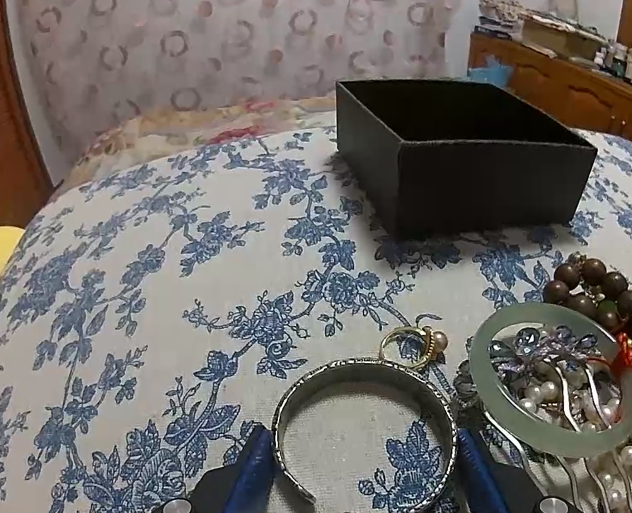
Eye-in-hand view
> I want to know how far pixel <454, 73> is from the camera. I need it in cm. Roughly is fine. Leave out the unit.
206
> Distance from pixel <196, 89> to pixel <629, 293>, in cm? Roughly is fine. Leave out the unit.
212
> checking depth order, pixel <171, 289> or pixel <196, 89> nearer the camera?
pixel <171, 289>
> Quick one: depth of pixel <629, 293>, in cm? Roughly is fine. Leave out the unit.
13
